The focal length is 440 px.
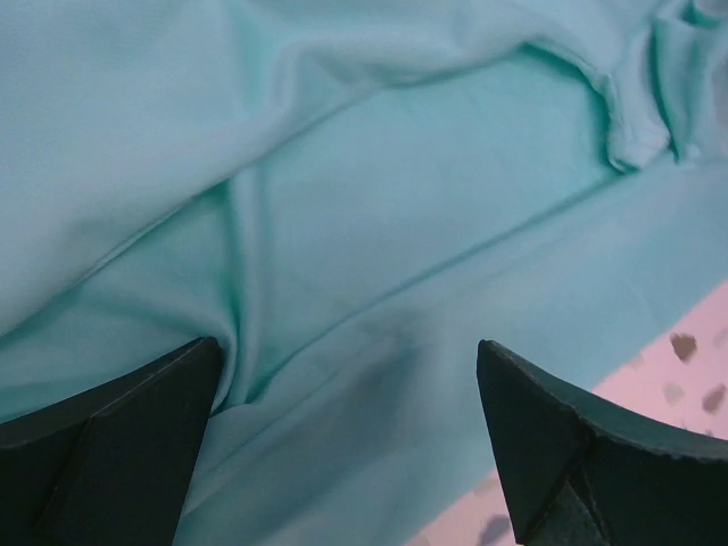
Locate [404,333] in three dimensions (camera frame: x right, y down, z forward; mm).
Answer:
(13, 22, 169)

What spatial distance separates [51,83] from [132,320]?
0.069m

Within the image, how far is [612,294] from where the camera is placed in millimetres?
214

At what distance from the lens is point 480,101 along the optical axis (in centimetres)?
18.7

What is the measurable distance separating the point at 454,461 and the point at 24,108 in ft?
0.602

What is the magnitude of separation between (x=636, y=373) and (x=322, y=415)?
0.534 feet

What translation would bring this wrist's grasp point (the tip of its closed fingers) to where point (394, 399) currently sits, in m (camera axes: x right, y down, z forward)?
(0.017, 0.022, 0.018)

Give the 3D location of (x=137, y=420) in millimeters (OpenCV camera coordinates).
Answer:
(-50, 31, 95)

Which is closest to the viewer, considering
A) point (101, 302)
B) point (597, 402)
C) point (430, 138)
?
point (597, 402)

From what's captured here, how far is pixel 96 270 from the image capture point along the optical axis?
0.127 metres

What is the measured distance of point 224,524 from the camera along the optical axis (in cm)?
14.5

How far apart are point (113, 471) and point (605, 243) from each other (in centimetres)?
21.3

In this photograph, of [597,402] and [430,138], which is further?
[430,138]

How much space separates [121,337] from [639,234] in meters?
0.231

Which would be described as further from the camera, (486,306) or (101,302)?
(486,306)

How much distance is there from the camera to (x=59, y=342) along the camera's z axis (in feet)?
0.416

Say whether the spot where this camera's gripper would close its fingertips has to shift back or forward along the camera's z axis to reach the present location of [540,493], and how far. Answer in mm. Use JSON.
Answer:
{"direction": "back", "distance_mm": 53}

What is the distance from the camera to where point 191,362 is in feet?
0.407

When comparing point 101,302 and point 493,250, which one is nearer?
point 101,302

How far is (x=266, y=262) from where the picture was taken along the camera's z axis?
0.484 feet

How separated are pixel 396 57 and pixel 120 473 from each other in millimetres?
153

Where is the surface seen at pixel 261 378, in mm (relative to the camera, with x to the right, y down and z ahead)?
(-37, 34, 150)

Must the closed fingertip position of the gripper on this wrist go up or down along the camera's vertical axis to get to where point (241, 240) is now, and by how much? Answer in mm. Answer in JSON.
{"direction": "up", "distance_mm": 36}

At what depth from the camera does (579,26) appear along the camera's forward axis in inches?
7.70

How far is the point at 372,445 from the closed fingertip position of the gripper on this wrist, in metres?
0.042

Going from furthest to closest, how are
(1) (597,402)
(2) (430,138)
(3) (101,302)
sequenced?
(2) (430,138), (3) (101,302), (1) (597,402)

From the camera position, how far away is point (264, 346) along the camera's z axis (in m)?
0.150
